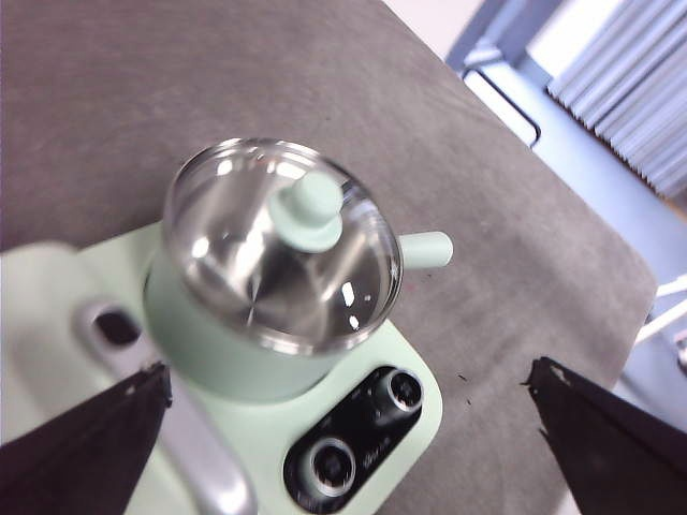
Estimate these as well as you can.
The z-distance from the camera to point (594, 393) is 0.099 meters.
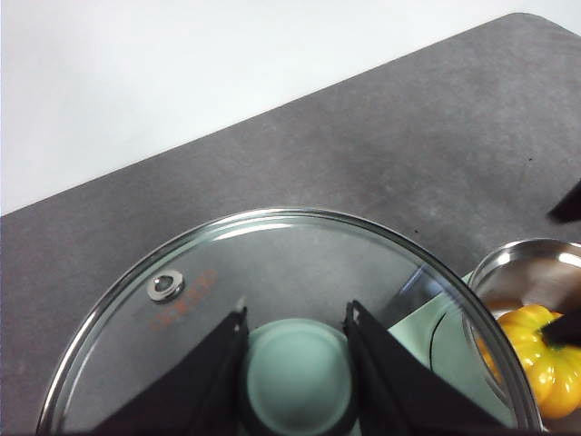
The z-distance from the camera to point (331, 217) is 0.171 meters.
